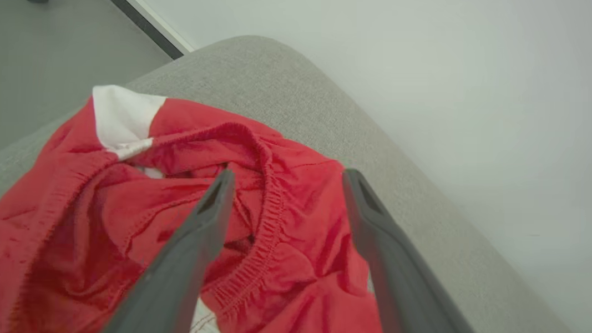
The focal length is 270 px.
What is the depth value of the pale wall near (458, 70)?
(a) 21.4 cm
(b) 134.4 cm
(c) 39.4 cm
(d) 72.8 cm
(c) 39.4 cm
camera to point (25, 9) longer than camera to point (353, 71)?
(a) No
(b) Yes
(b) Yes
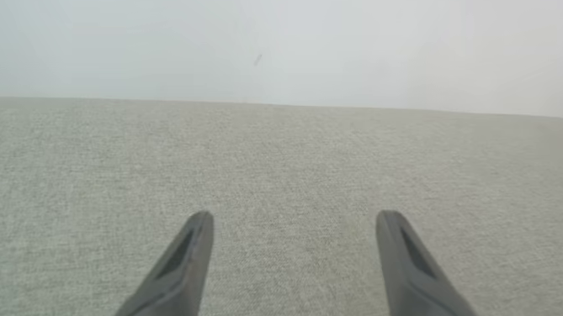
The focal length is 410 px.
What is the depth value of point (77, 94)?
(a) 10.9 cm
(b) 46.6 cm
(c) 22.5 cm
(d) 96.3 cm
(b) 46.6 cm
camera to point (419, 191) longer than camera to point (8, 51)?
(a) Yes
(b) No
(b) No
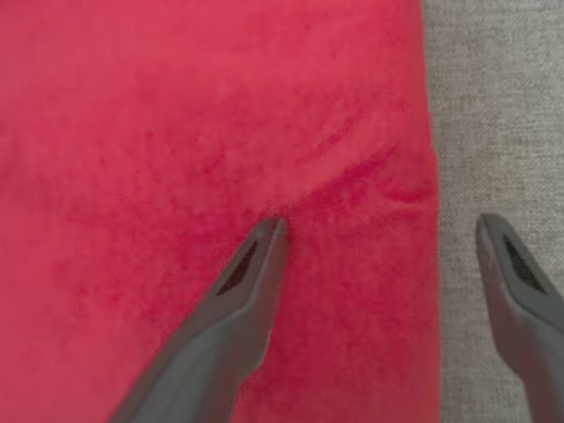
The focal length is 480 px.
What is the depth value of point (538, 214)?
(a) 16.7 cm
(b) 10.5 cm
(b) 10.5 cm
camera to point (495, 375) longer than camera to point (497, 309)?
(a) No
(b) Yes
(b) Yes
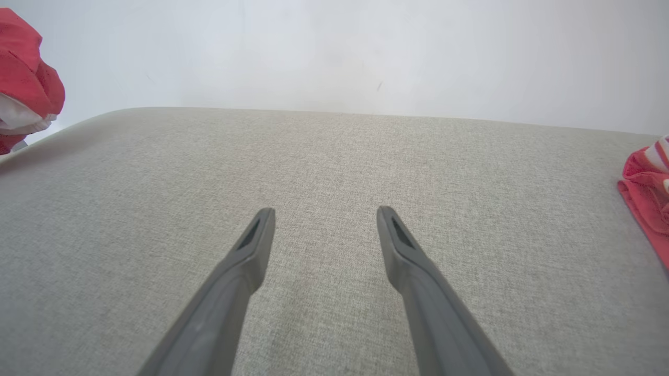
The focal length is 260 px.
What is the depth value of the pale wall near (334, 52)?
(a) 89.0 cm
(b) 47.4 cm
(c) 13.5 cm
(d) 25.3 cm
(b) 47.4 cm
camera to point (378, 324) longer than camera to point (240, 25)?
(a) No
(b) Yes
(a) No
